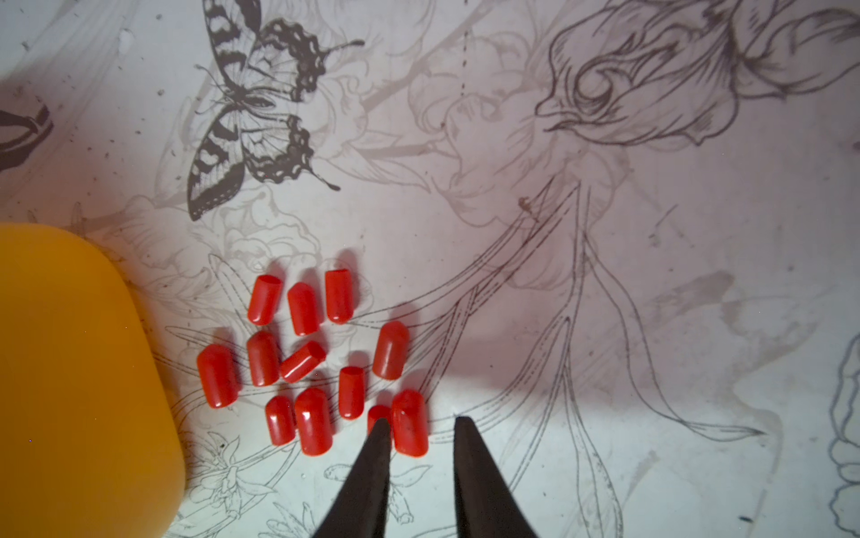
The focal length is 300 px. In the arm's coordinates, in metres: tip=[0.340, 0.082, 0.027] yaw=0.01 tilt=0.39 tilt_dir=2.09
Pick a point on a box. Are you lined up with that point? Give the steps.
Box: pixel (70, 373)
Where the gripper would land: (434, 399)
Error right in the image ≈ -0.124 m
Error up in the image ≈ 0.012 m
Image right, in the arm's axes = (cos(yaw), sin(yaw)) = (cos(0.01), sin(0.01)) = (1.000, 0.010)
Image up, in the arm's axes = (-sin(yaw), cos(yaw)) = (-0.010, 1.000)
Move = error right × image right + error up × image up = -0.124 × (1.000, 0.010) + 0.012 × (-0.010, 1.000) = (-0.124, 0.011) m
Target = tip + move = (0.340, 0.082) + (-0.124, 0.011) = (0.216, 0.093) m
Length of the move = √((-0.124)² + 0.011²) = 0.124 m
Lined up (within 0.02 m)? 0.124 ≥ 0.02, so no
